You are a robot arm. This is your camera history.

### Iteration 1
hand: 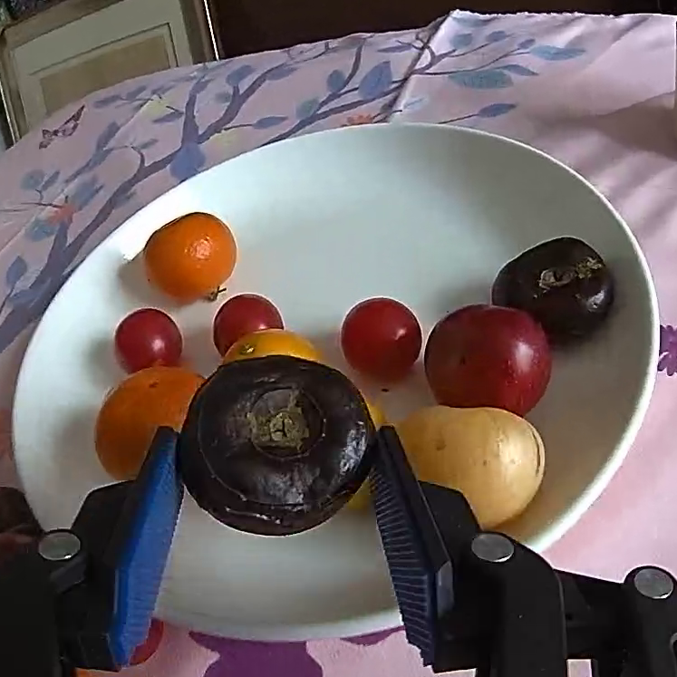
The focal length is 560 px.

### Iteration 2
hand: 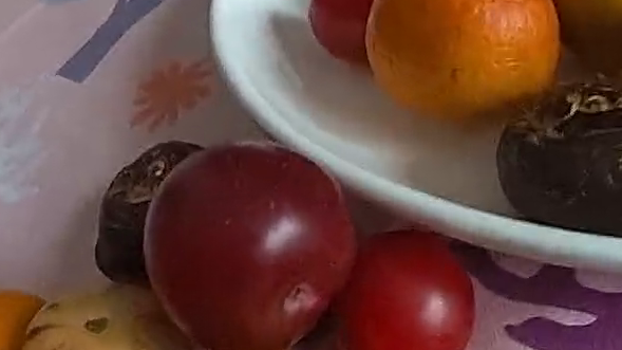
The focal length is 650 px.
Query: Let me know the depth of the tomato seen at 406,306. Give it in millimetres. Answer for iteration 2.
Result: That's 120 millimeters.
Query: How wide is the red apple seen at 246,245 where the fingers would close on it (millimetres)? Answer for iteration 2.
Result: 36 millimeters, roughly.
